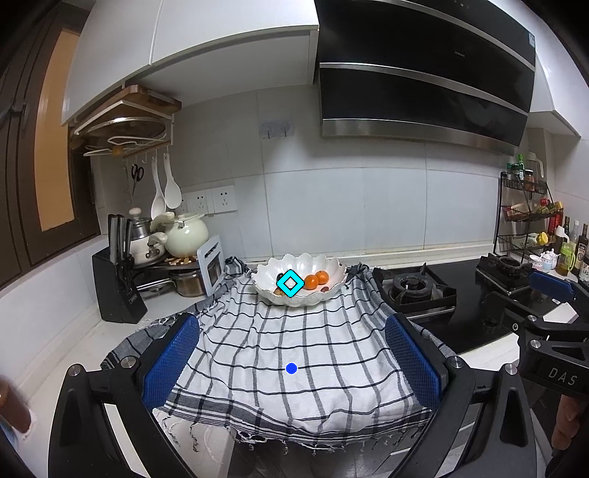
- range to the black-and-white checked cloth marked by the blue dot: 40.0 cm
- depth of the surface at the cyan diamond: 72.7 cm
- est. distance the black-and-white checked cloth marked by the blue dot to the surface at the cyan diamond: 34.9 cm
